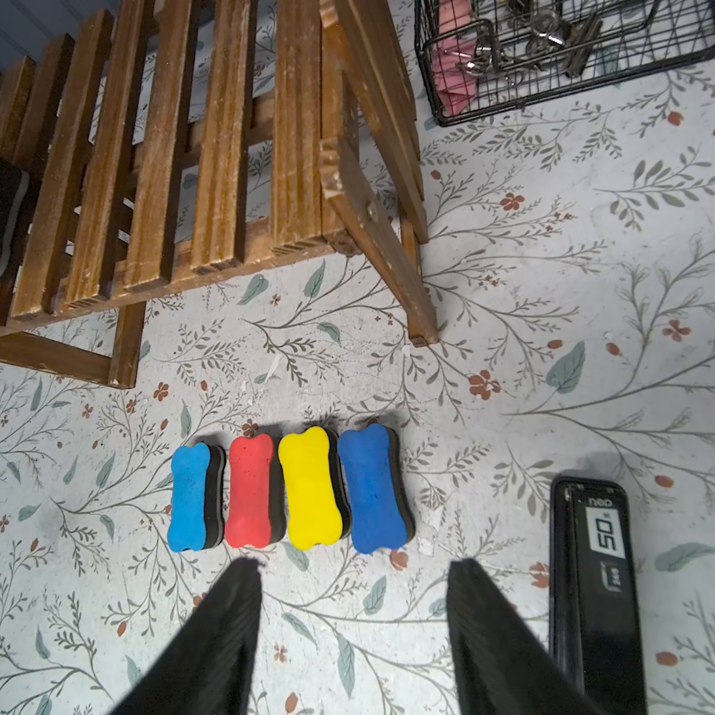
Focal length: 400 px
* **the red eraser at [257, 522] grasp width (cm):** 3.9
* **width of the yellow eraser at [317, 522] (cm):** 3.8
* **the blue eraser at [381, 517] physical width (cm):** 3.4
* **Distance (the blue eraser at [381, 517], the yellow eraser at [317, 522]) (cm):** 4.4
